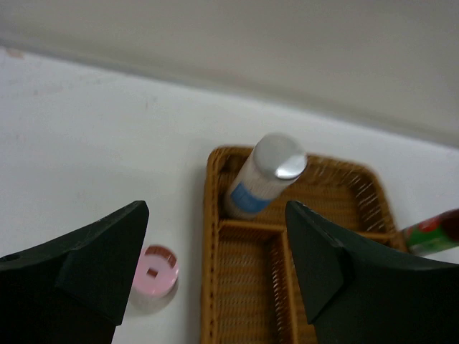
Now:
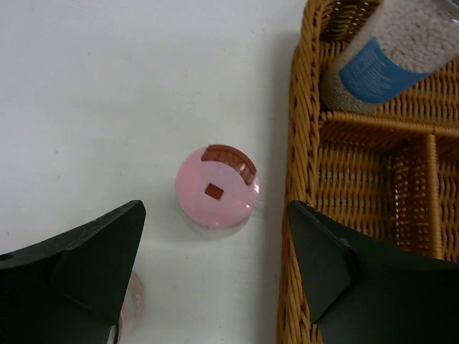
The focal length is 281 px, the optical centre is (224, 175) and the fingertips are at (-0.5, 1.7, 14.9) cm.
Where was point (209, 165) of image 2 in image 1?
[149, 256]
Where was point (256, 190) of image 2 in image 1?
[177, 272]
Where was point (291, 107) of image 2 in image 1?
[204, 216]
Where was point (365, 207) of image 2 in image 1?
[255, 280]
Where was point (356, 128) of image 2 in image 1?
[242, 229]
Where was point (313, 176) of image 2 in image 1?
[215, 262]
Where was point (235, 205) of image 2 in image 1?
[164, 280]
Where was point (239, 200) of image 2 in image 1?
[167, 277]
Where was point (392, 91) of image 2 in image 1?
[257, 208]
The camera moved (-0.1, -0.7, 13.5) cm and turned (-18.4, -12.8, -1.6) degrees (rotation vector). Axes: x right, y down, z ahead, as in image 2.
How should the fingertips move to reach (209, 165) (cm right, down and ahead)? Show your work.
Match in image 1: (149, 256)
Lens distortion: small
Corrected for the turn = (149, 256) rotated by (18.4, 12.8, 1.6) degrees = (215, 161)
Shift in x = 215 − 209 = 6 px, too small to triangulate
Estimated depth ≈ 15.5 cm
Right of the camera = (x − centre x) × depth ÷ focal length = (209 − 224) × 15.5 ÷ 281 = -0.8 cm
Down from the camera = (y − centre y) × depth ÷ focal length = (165 − 175) × 15.5 ÷ 281 = -0.6 cm
Offset = (right, down, depth) − fingertips = (-0.8, -0.6, 15.5) − (-0.5, 1.7, 14.9) = (-0.3, -2.3, 0.6) cm
If I closed now, would that point be between the fingertips? no
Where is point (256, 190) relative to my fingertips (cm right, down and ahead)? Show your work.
Match in image 1: (177, 272)
Lens distortion: small
Corrected for the turn = (177, 272) rotated by (18.4, 12.8, 1.6) degrees = (240, 177)
Shift in x = 240 − 256 = -16 px
Pixels from centre = 240 − 224 = 16 px
Depth = (focal length × move right − pixels from centre × move ahead) ÷ shift = (281 × (-0.1) − 16 × 13.5) ÷ (-16) = (-28.1 − 216) ÷ (-16) = -244.1 ÷ (-16) = 15.3 cm
Right of the camera = (x − centre x) × depth ÷ focal length = (256 − 224) × 15.3 ÷ 281 = 1.7 cm
Down from the camera = (y − centre y) × depth ÷ focal length = (190 − 175) × 15.3 ÷ 281 = 0.8 cm
Offset = (right, down, depth) − fingertips = (1.7, 0.8, 15.3) − (-0.5, 1.7, 14.9) = (2.2, -0.9, 0.4) cm
If I closed now, would that point be between the fingertips? maybe
